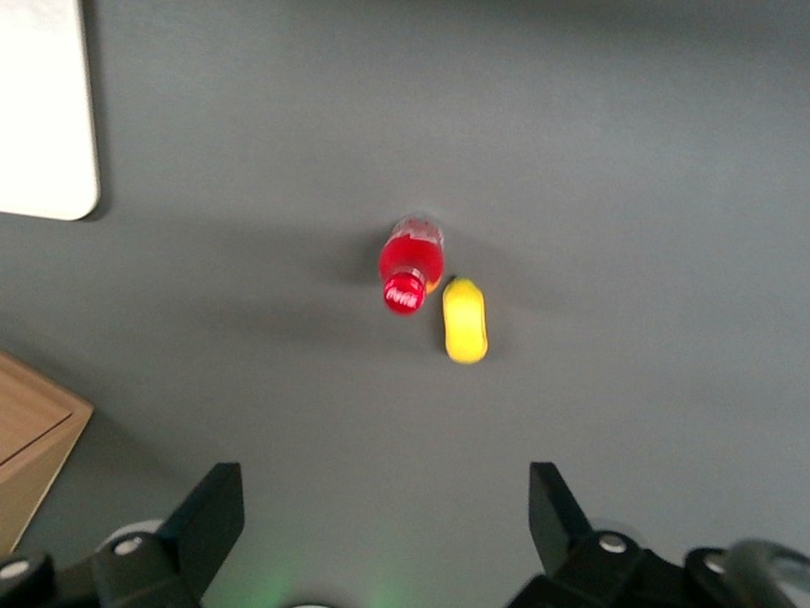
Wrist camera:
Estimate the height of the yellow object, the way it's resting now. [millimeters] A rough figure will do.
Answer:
I'd say 50 millimetres.
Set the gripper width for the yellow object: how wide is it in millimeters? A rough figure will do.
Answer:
37 millimetres wide.
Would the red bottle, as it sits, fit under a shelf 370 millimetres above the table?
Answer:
yes
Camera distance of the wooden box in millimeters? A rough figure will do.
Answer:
Roughly 511 millimetres from the viewpoint.
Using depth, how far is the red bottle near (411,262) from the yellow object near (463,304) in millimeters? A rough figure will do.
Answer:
Around 118 millimetres, point to point.
